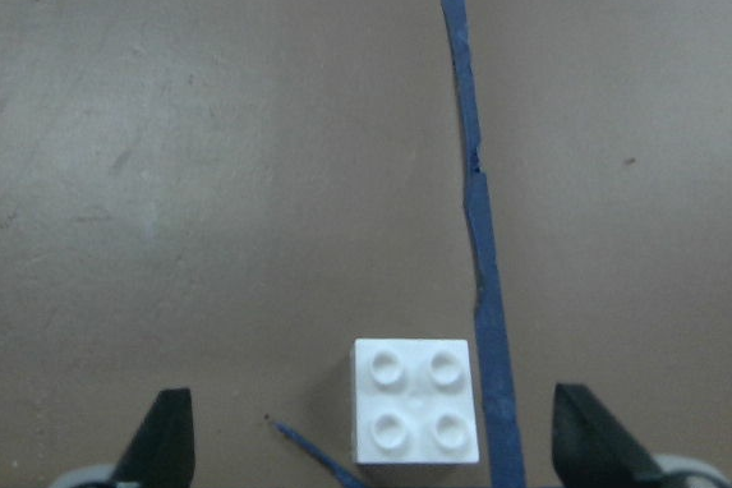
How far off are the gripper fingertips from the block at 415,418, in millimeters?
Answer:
13 mm
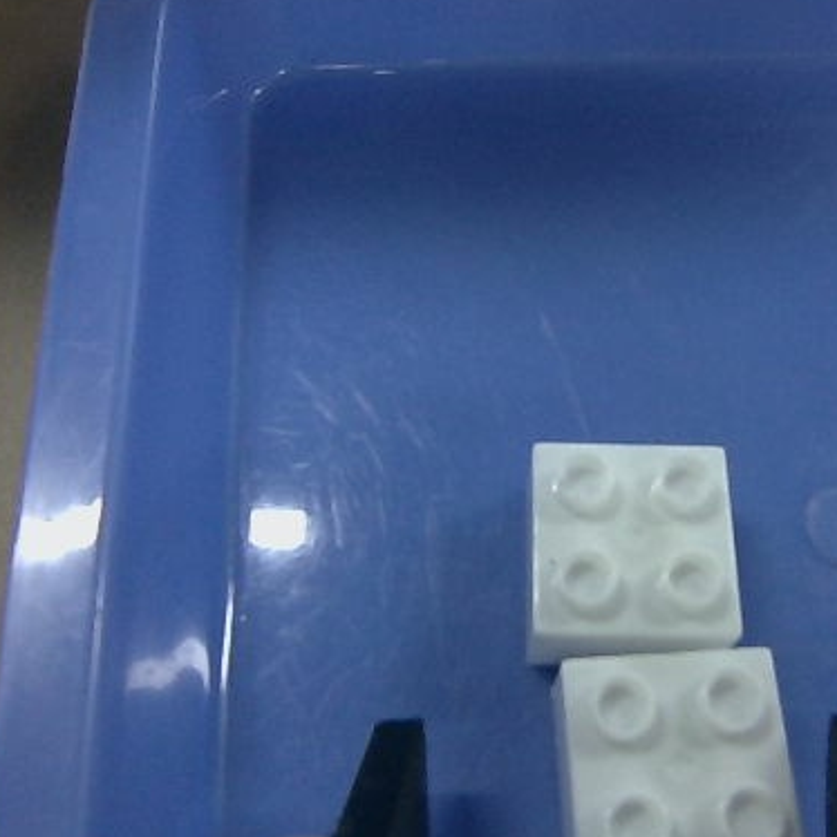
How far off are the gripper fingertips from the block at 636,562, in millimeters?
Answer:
32 mm
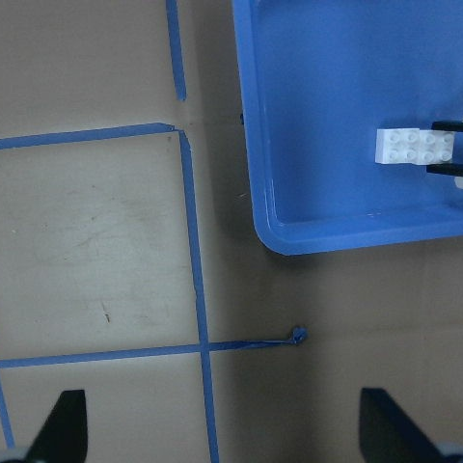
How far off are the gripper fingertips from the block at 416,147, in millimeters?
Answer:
352 mm
